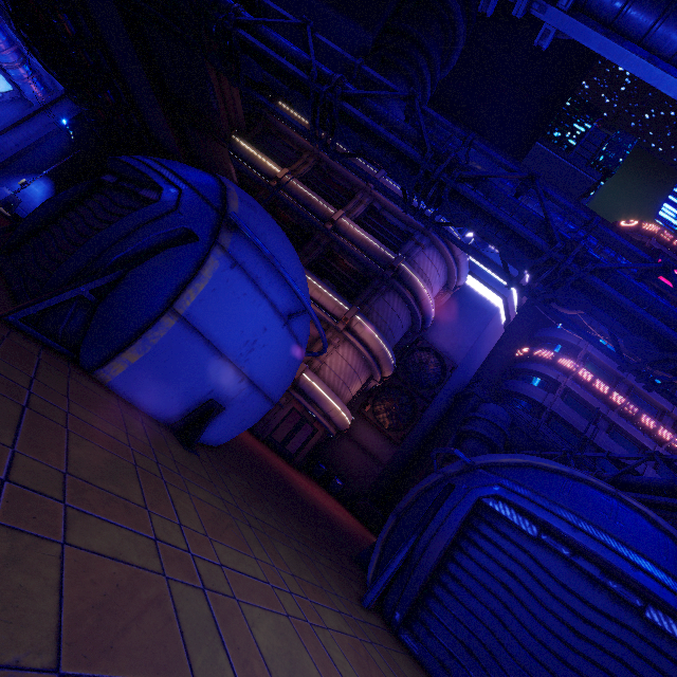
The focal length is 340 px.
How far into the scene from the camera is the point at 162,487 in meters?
4.20

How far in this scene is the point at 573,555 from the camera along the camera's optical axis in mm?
6164

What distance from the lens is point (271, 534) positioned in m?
5.87

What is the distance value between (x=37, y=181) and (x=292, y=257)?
77.0 feet

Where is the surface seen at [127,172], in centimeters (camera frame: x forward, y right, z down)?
(738, -460, -361)

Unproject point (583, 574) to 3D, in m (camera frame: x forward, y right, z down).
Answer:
(6.07, 4.39, 4.24)

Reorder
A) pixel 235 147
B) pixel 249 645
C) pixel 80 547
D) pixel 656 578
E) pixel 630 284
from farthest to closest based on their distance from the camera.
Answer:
1. pixel 235 147
2. pixel 630 284
3. pixel 656 578
4. pixel 249 645
5. pixel 80 547

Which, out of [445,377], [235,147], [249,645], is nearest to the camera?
[249,645]

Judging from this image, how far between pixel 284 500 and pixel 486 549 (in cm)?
510

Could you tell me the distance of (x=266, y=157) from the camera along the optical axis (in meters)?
23.3

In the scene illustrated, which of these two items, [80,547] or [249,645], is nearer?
[80,547]

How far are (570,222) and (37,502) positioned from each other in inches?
1582

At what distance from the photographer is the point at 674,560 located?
19.1 feet

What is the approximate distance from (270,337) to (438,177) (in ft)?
27.2

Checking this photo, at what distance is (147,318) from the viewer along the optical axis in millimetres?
5883

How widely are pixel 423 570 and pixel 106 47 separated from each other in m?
25.7

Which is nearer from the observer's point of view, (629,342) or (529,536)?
(529,536)

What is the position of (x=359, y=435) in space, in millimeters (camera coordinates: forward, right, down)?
(27016, 1646, 7725)

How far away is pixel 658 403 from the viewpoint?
1294 inches

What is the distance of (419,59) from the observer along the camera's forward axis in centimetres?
2366

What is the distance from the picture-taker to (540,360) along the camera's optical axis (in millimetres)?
34781

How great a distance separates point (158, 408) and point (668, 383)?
50.8 ft
